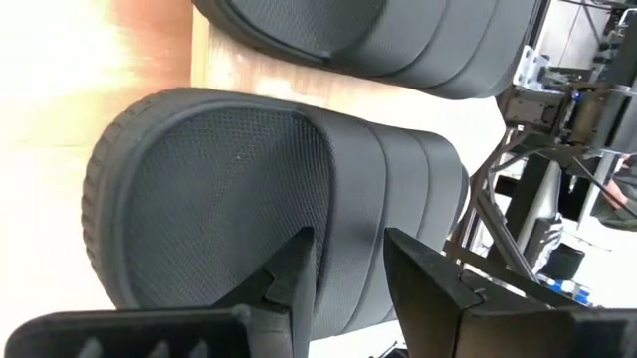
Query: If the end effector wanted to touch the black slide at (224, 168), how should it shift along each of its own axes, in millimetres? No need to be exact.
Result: 38 millimeters left, 28 millimeters up and 9 millimeters back.
